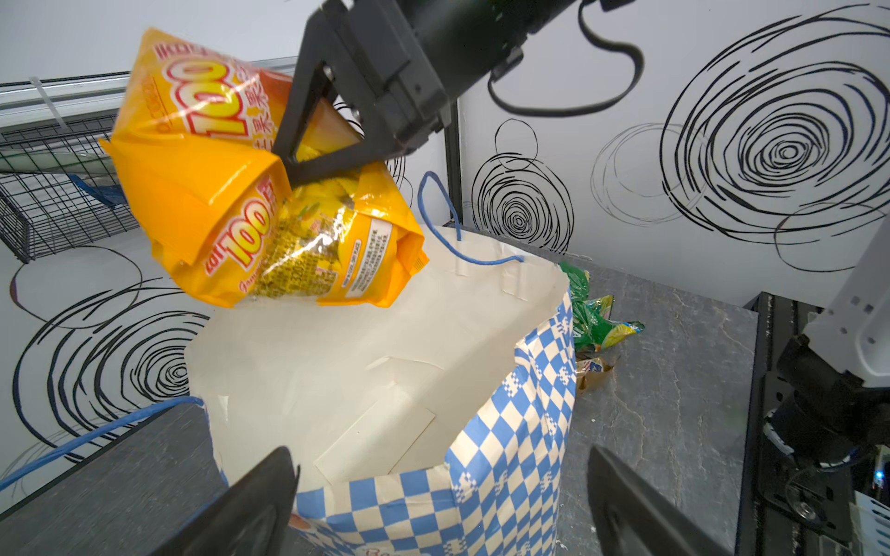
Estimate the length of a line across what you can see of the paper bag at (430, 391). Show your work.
True span ≈ 25.8 cm
Endpoints: (193, 394), (574, 390)
Apparent span = √((574 − 193)² + (394 − 390)²) = 381 px
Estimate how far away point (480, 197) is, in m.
0.930
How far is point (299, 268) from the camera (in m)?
0.171
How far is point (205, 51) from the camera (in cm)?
16.0
